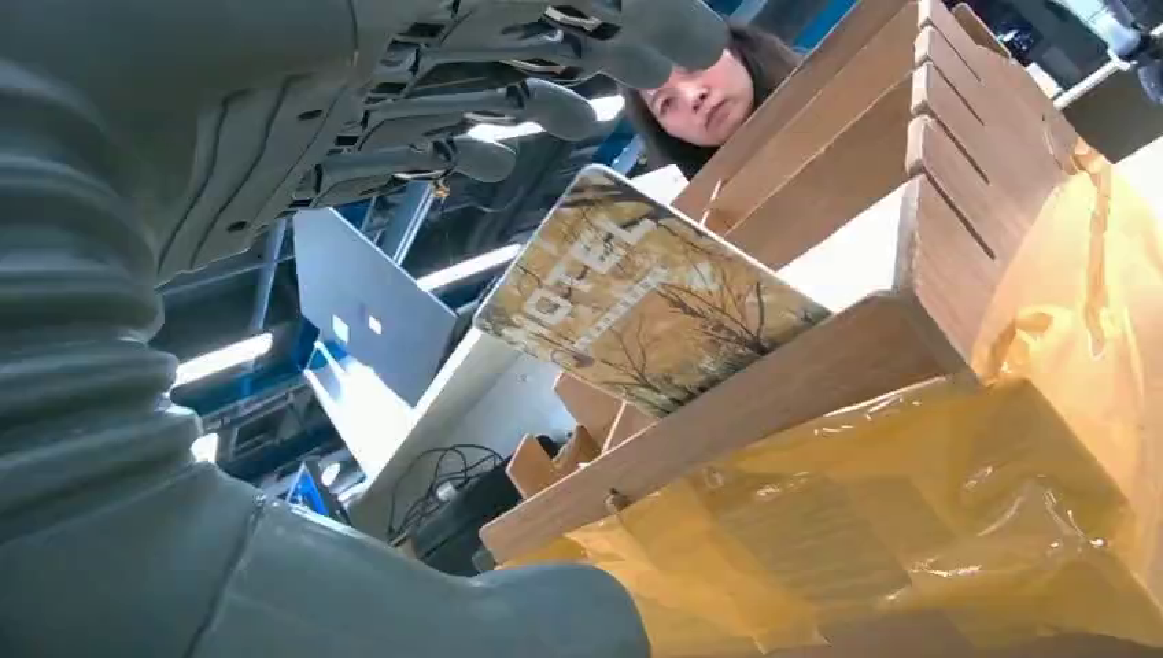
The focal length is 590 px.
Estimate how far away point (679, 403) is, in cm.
12.0
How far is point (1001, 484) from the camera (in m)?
0.08
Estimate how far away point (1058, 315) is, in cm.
9.3
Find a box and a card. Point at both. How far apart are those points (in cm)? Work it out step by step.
Box: at (823, 369), depth ≈ 9.3 cm
Card: at (646, 307), depth ≈ 10.1 cm
Gap in the image plane ≈ 2.9 cm
Depth gap = 10.1 − 9.3 = 0.8 cm
Total distance = √(gap in the image plane² + depth gap²) = √(2.9² + 0.8²) = 3.0 cm
